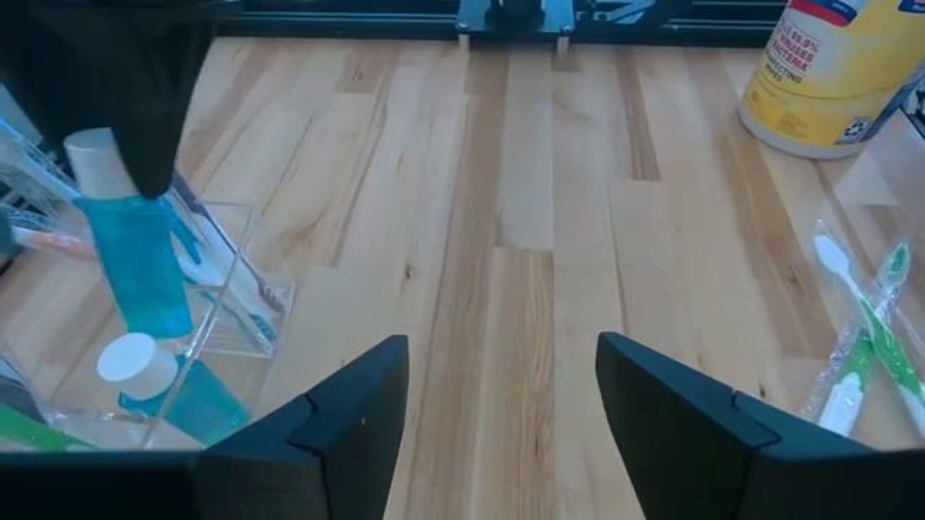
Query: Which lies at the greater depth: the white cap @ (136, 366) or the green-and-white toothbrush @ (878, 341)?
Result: the green-and-white toothbrush
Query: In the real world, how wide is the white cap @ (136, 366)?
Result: 3.0 cm
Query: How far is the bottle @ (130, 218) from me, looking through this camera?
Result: 18.0 cm
